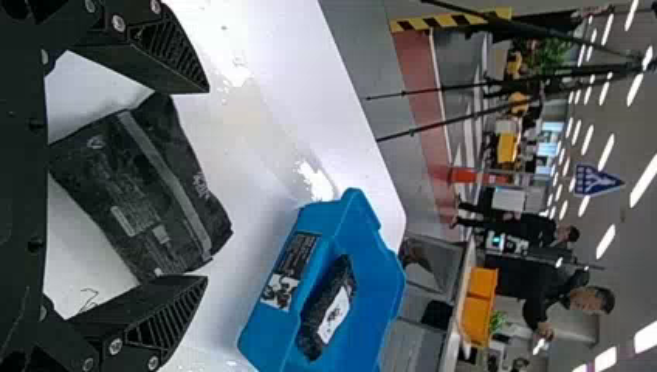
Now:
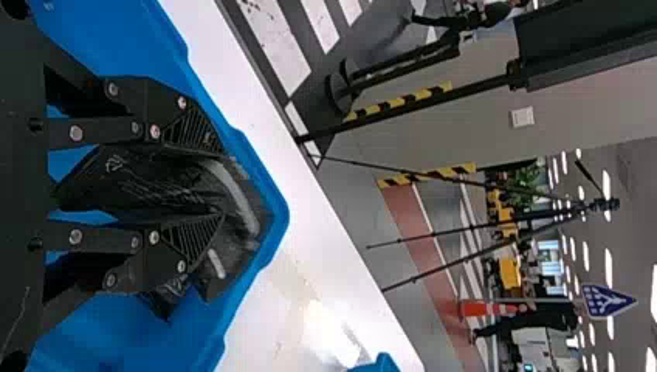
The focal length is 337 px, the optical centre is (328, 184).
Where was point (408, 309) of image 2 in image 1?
[399, 167]
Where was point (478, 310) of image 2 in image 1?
[467, 178]
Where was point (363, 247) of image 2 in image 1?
[363, 97]
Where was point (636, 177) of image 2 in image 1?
out of view
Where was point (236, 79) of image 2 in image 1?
out of view
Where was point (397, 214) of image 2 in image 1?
[406, 64]
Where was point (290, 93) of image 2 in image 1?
out of view
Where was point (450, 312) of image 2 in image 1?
[440, 176]
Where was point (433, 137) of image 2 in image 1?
out of view
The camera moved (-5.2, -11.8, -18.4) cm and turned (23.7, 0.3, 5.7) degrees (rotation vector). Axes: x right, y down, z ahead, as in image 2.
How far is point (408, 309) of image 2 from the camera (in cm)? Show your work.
Same point in image 1: (399, 167)
Lens distortion: small
Without the rotation = (399, 167) rotated by (-23.7, -0.3, -5.7) degrees = (407, 304)
Disparity in y = 304 - 309 = -5 px, too small to triangulate
Depth ≈ 312.2 cm
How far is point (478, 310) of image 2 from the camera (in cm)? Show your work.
Same point in image 1: (467, 178)
Lens distortion: small
Without the rotation = (467, 178) rotated by (-23.7, -0.3, -5.7) degrees = (481, 309)
Disparity in x = 481 - 478 = 3 px, too small to triangulate
Depth ≈ 497.1 cm
